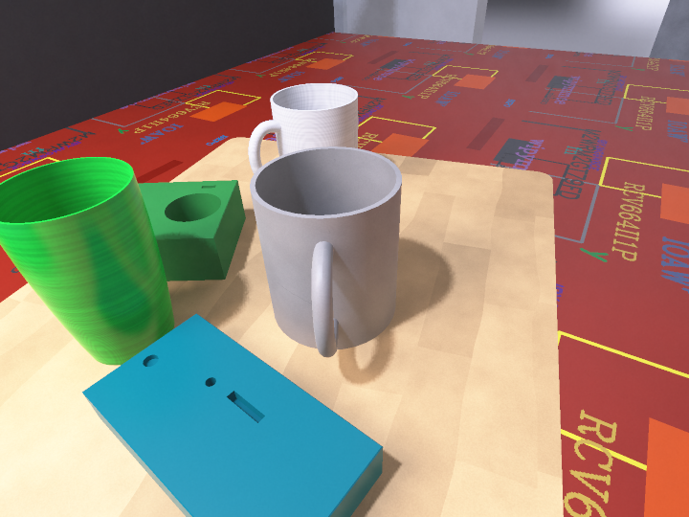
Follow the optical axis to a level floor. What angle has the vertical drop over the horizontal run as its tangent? 38 deg
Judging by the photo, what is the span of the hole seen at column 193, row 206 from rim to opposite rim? 1.7 inches
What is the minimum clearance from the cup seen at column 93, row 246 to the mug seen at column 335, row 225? 2.3 inches
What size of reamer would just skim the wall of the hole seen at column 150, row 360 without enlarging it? 0.3 inches
